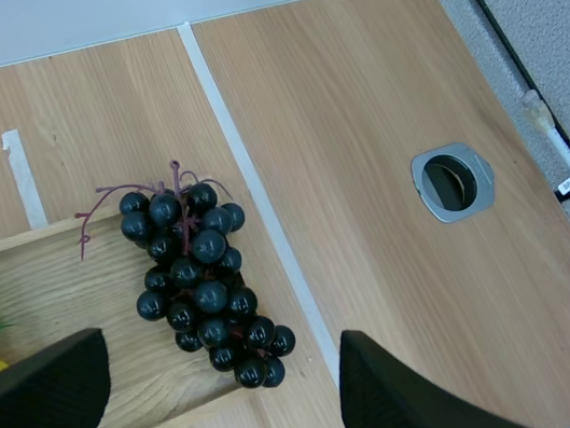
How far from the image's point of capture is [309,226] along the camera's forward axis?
0.346m

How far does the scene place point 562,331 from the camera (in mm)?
362

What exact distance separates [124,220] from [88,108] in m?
0.128

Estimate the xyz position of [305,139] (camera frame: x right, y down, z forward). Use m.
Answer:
(0.018, -0.065, 0.371)

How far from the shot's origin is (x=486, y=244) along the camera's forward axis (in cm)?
37.5

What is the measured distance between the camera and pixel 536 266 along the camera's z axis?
14.87 inches

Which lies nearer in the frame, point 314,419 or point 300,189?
point 314,419

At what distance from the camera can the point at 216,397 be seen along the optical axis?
28.2 centimetres

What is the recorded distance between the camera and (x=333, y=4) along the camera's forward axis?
1.391 feet

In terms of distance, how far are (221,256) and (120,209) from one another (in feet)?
0.267

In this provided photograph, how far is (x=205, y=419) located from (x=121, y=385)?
0.063 m

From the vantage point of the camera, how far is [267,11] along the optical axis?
15.97 inches

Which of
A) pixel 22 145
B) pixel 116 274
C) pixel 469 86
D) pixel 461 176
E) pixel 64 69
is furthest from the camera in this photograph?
pixel 469 86

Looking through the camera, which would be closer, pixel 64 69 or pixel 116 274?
pixel 116 274

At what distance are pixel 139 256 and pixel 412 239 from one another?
224mm

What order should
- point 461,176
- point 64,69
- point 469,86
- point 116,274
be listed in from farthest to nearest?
point 469,86 → point 461,176 → point 64,69 → point 116,274

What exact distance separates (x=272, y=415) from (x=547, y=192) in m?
0.329

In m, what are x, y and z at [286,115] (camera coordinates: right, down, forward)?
(0.001, -0.087, 0.374)

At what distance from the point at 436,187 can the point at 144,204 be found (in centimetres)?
25.5

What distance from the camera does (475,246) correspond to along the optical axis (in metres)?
0.372

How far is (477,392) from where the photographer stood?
32.8cm

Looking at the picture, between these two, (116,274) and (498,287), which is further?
(498,287)

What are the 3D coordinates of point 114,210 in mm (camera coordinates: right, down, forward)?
(-121, -2, 293)
